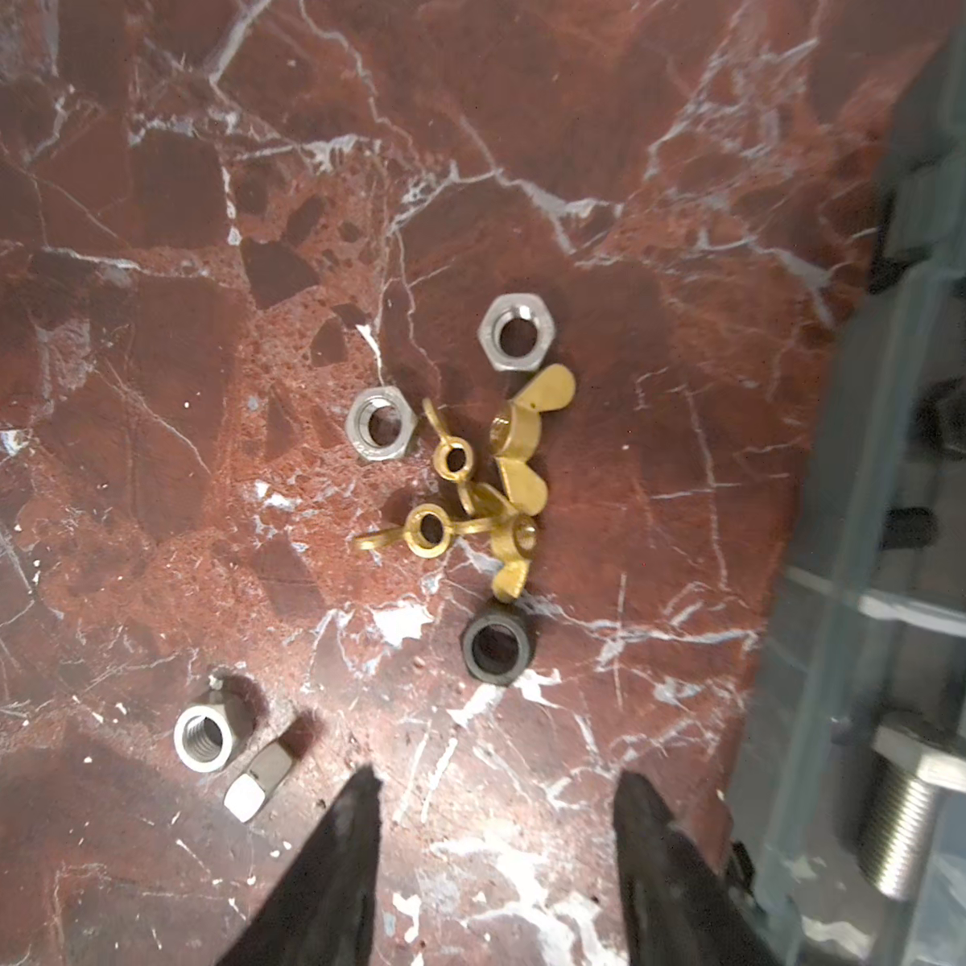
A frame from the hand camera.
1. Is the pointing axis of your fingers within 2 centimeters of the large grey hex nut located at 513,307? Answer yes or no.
No
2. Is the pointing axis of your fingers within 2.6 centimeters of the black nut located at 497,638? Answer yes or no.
No
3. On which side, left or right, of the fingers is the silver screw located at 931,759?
Right
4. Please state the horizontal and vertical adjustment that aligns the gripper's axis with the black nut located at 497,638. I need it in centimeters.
Right by 0.4 centimeters, then down by 4.5 centimeters
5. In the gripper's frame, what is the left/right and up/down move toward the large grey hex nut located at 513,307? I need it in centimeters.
Right by 1.0 centimeters, then up by 5.5 centimeters
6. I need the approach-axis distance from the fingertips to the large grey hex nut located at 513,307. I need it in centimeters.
About 12.7 centimeters
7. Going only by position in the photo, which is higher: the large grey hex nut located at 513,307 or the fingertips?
The large grey hex nut located at 513,307
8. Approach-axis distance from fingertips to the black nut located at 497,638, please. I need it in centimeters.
About 8.9 centimeters
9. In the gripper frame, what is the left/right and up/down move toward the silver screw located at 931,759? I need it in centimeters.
Right by 12.8 centimeters, then down by 4.9 centimeters
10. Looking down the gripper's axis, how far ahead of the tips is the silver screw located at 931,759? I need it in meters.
About 0.044 meters
